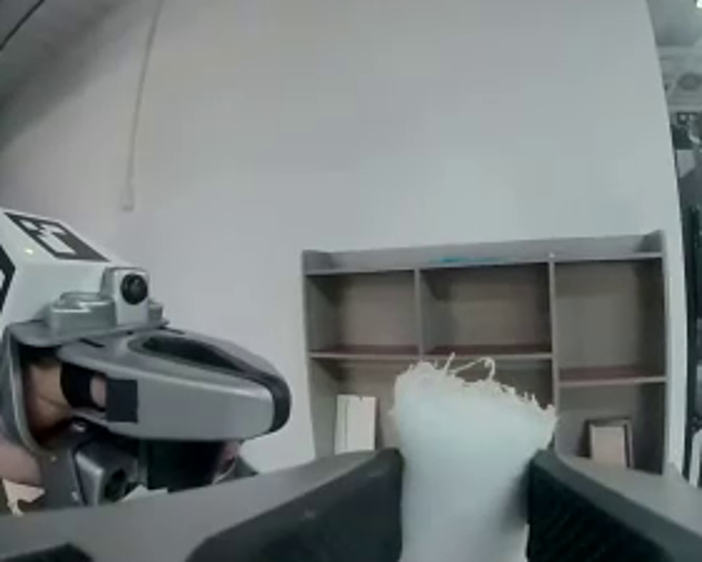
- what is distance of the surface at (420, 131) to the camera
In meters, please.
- 1.006 meters.
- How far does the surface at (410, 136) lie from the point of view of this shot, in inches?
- 40.2 inches.
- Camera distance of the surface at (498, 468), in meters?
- 0.088 meters.
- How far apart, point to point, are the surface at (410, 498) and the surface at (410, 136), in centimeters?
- 104.5 centimeters.
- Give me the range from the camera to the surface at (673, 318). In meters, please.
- 0.689 meters.
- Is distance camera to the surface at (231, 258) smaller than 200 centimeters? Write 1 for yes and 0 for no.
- 1
